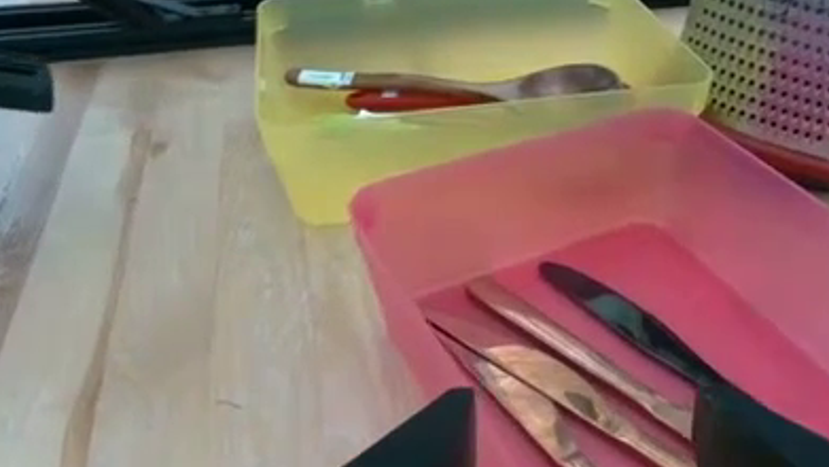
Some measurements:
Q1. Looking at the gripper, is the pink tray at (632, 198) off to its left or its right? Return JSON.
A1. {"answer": "right"}

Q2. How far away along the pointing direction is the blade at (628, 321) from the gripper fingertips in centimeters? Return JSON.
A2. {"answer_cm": 21.2}

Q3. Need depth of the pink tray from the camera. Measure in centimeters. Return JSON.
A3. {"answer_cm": 38.4}

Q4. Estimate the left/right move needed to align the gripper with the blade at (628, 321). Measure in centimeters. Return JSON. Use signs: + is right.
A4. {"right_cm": 4.3}

